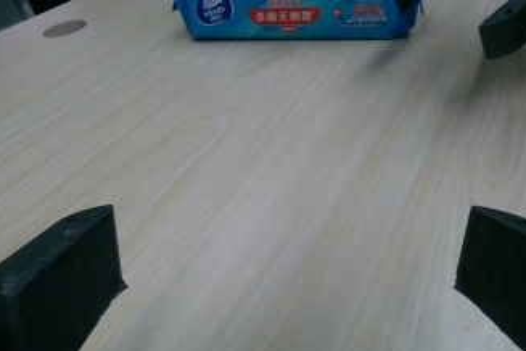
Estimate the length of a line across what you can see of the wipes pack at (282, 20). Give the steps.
Physical span ≈ 20.0 cm
Edge pixels: (184, 20), (415, 20)
Apparent span = 415 − 184 = 231 px
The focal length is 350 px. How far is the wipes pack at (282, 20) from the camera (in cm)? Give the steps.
Distance from the camera = focal length × physical span / apparent span = 350 × 20.0 / 231 = 30.3 cm
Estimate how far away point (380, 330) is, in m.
0.134
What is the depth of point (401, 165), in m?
0.193
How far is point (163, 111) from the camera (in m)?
0.255
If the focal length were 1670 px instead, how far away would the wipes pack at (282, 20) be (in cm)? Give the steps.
Distance from the camera = focal length × physical span / apparent span = 1670 × 20.0 / 231 = 144.6 cm
